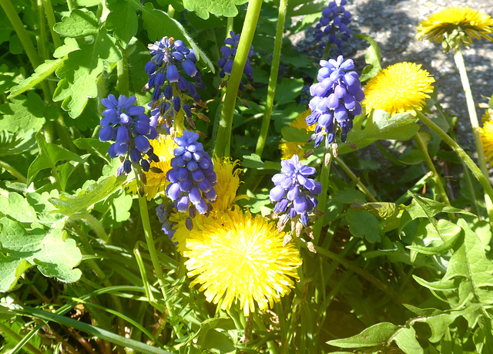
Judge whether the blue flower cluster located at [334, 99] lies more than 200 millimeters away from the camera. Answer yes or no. Yes.
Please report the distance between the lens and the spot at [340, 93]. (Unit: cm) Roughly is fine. Roughly 26 centimeters.
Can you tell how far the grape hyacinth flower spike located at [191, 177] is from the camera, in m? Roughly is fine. Roughly 0.25 meters.
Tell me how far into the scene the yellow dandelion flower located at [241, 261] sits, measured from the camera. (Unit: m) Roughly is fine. Roughly 0.26 meters.
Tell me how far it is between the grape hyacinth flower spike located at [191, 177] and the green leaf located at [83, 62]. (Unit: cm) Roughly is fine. Roughly 7 centimeters.
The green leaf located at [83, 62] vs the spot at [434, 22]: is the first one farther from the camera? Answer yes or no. No.
